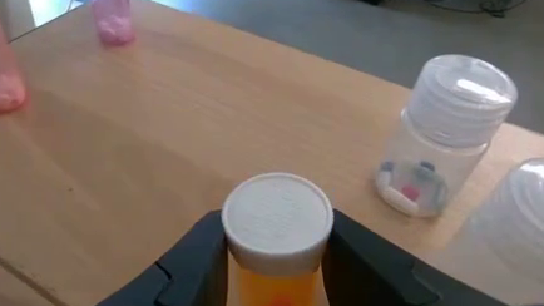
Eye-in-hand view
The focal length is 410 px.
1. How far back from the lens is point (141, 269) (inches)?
It's roughly 5.8 in from the lens.
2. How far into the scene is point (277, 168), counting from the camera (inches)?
Depth: 7.4 in.
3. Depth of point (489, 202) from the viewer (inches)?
Maybe 4.9 in.
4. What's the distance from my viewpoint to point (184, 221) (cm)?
It's roughly 16.3 cm from the lens.
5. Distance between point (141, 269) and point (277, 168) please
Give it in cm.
About 7.5 cm.
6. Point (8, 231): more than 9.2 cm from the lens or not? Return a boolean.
True
